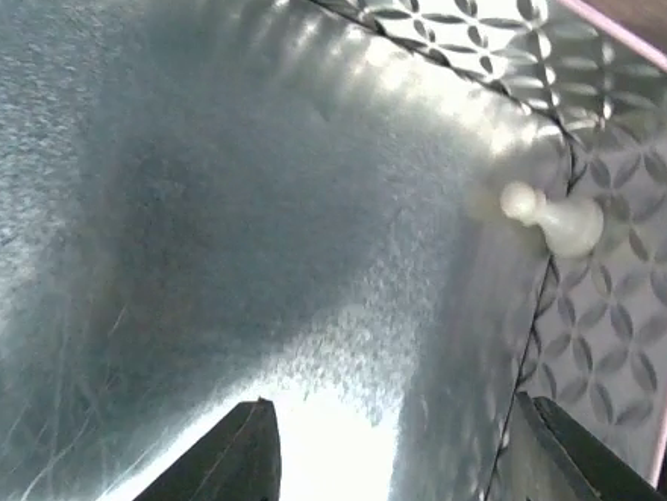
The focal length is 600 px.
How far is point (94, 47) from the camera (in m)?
0.113
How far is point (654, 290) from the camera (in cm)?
11.9
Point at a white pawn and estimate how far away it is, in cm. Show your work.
Pixel: (570, 223)
Opposite edges: (502, 210), (601, 234)
Size in the image = √((601 − 502)² + (234 − 210)²) = 102 px
True size ≈ 2.4 cm
Depth = focal length × true size / size in the image = 600 × 2.4 / 102 = 14.1 cm
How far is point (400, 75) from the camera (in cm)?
13.7
